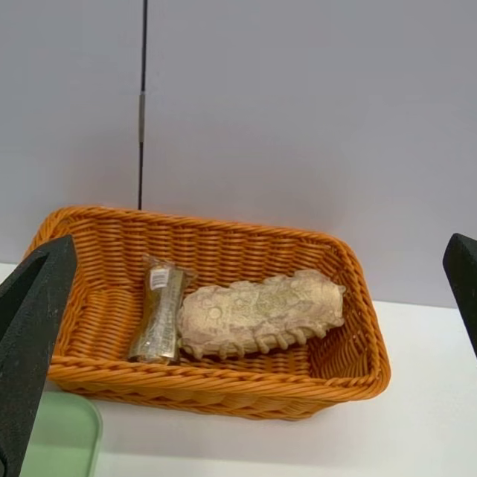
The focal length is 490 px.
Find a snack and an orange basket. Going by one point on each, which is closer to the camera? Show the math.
Snack: pixel (251, 317), depth ~ 42.3 cm
Orange basket: pixel (280, 384), depth ~ 33.6 cm
Depths: 33.6 < 42.3
Closer to the camera: orange basket
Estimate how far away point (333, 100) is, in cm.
40.2
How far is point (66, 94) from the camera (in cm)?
40.3
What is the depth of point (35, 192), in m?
0.467
